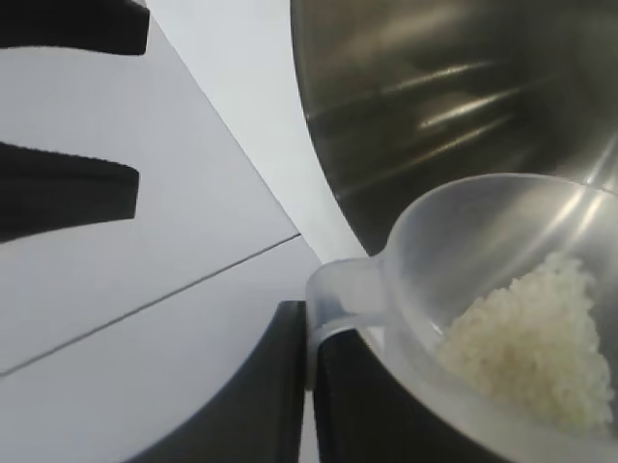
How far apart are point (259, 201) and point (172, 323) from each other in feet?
0.502

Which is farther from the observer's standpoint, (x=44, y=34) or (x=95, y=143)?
(x=95, y=143)

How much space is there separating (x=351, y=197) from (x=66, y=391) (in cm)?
29.3

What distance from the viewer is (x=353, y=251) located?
42.5 centimetres

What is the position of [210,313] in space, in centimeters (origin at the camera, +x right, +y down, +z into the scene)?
(-9.4, 8.1, 43.0)

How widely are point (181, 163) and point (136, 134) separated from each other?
0.060m

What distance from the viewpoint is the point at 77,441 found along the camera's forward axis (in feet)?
1.177

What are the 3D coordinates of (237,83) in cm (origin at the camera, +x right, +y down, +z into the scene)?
(-8.0, -13.5, 48.2)

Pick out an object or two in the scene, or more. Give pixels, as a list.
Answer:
- rice [530,342]

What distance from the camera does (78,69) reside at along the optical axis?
0.552 metres

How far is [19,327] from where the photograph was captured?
0.394m

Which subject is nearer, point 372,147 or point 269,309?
point 372,147

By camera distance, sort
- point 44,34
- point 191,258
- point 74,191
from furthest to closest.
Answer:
point 191,258 → point 44,34 → point 74,191

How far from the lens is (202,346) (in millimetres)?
412

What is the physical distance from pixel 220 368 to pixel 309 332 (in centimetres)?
32.8

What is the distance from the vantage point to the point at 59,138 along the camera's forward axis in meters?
0.497

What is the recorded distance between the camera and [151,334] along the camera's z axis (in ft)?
1.342

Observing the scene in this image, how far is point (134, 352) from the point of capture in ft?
1.309
